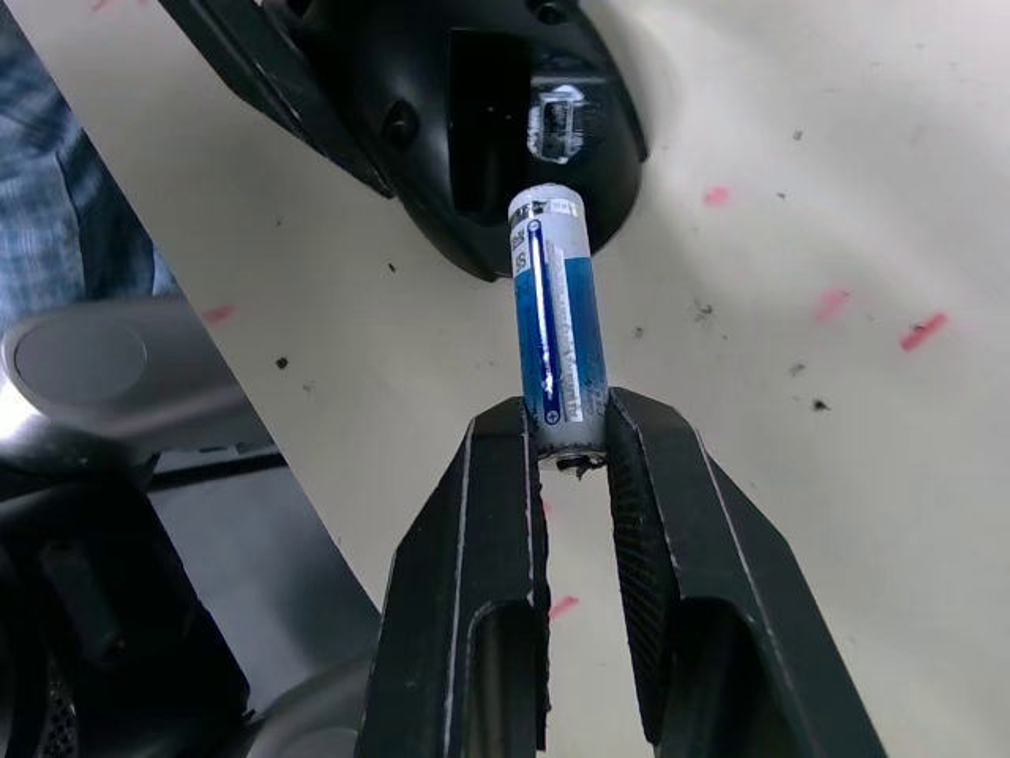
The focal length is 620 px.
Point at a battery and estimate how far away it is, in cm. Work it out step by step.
Location: (553, 264)
Edge pixels: (518, 331), (598, 324)
Size in pixels = √((598 − 518)² + (331 − 324)²) = 80 px
Physical size ≈ 1.3 cm
Distance = focal length × physical size ÷ size in pixels = 620 × 1.3 ÷ 80 = 10.1 cm
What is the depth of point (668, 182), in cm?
14.6
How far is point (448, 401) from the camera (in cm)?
14.6
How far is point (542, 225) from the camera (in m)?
0.113
